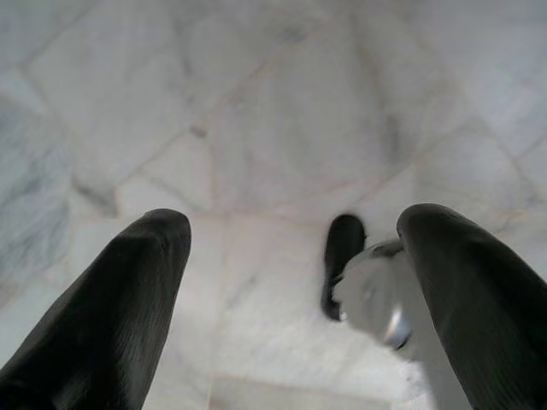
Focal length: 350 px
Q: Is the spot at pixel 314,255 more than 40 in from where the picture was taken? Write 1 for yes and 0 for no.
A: 0
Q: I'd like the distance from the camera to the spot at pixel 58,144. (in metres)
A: Roughly 0.668 m.
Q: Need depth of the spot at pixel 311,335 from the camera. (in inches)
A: Roughly 25.3 in.
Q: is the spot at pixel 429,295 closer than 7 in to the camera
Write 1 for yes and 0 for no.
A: 1
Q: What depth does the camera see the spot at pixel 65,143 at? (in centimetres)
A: Roughly 66.6 cm.
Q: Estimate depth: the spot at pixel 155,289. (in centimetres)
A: Roughly 7.5 cm.
